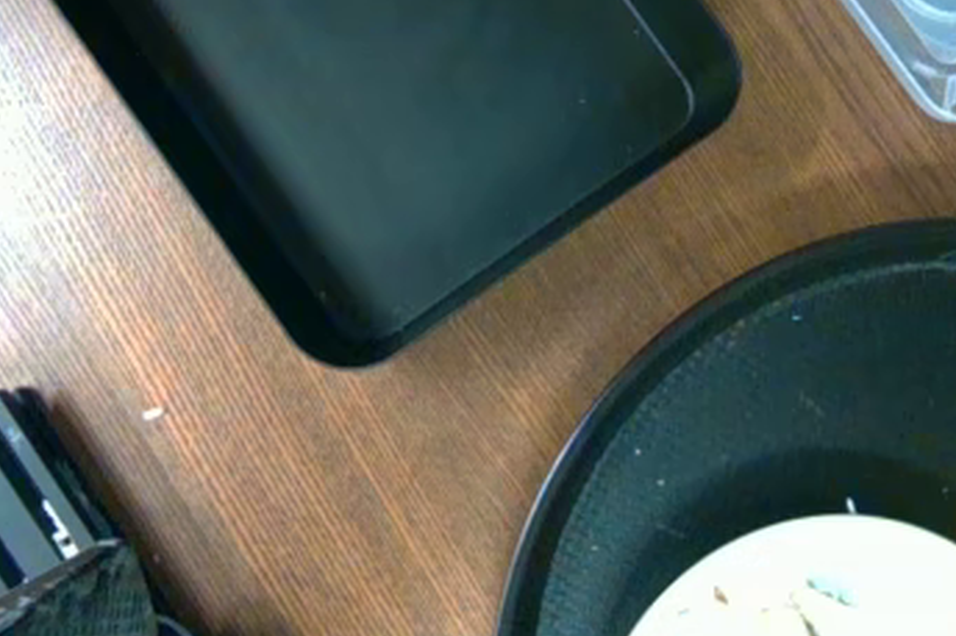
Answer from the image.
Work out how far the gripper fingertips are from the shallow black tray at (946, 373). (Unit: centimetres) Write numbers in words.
Thirty-one centimetres.
